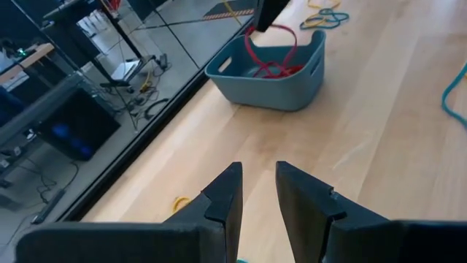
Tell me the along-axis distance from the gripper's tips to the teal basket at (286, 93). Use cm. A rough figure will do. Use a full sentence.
The axial distance from the jaws to the teal basket at (286, 93) is 18cm.
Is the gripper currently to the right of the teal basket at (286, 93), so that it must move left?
no
